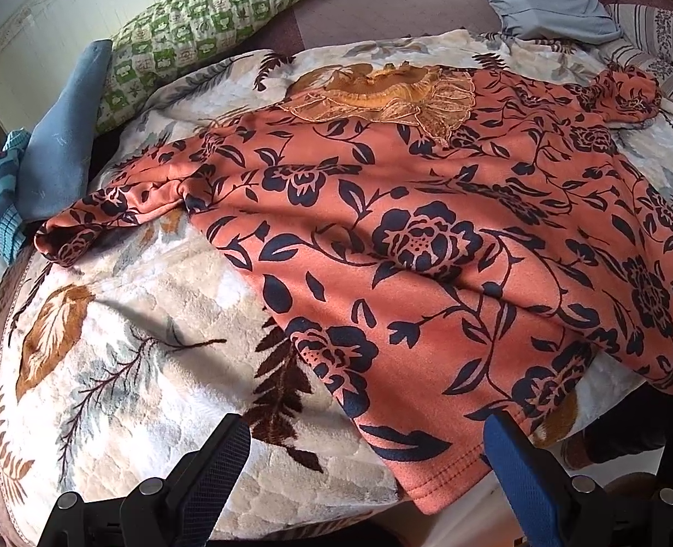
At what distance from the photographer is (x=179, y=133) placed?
1.346ft

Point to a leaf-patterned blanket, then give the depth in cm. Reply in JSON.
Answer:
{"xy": [116, 343], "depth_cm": 23.7}

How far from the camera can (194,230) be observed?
277mm

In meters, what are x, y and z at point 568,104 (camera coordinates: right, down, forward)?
(0.305, -0.249, 0.349)

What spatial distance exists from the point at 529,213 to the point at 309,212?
0.156 metres

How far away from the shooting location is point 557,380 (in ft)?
0.578

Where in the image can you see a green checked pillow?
(214,22)

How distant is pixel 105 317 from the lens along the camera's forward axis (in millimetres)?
255

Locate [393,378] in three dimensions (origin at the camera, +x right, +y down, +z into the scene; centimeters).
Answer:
(3.2, 5.9, 18.7)

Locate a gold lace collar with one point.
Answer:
(396, 92)

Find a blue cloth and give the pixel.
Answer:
(62, 141)

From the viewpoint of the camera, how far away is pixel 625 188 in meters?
0.244

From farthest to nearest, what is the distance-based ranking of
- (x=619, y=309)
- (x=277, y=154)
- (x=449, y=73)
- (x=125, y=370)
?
1. (x=449, y=73)
2. (x=277, y=154)
3. (x=125, y=370)
4. (x=619, y=309)

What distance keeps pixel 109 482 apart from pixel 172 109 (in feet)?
1.735

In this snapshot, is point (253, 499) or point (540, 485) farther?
point (253, 499)

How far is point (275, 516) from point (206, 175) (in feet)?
0.930

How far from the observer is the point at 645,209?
0.770 ft

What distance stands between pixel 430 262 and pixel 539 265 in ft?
0.211

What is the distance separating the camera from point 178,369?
21.1 centimetres

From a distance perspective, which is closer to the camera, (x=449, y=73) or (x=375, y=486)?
(x=375, y=486)

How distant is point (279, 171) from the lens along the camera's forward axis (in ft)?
0.885
